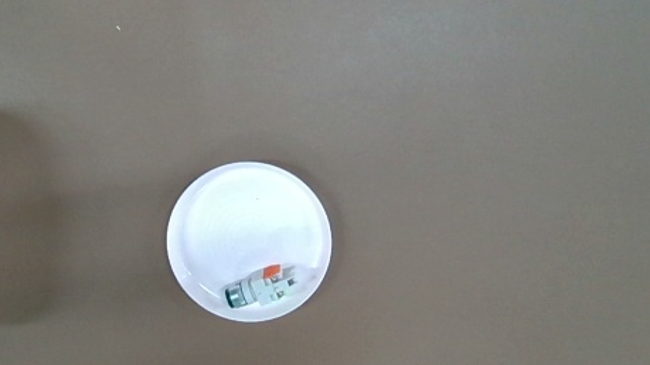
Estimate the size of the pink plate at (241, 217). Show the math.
Real span ≈ 18.5 cm
Edge pixels: (176, 278), (321, 206)
Span in pixels = √((321 − 176)² + (278 − 206)²) = 162 px
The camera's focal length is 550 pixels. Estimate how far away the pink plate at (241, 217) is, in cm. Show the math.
Depth = focal length × real span ÷ span in pixels = 550 × 18.5 ÷ 162 = 62.8 cm
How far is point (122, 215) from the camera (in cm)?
63.2
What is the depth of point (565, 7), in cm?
58.1
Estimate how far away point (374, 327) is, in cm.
64.4
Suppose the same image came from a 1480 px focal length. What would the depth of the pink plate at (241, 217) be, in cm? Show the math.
Depth = focal length × real span ÷ span in pixels = 1480 × 18.5 ÷ 162 = 169.0 cm
